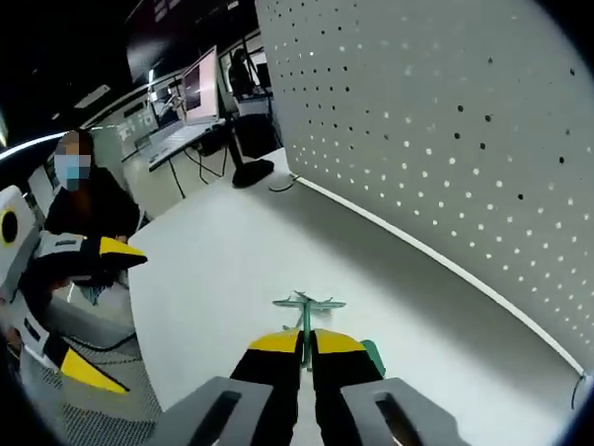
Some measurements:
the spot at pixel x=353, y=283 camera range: 22cm
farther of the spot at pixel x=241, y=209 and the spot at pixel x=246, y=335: the spot at pixel x=241, y=209
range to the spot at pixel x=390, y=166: 22cm
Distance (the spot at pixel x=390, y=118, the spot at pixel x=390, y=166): 6cm
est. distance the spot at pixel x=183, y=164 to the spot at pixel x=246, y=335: 372cm
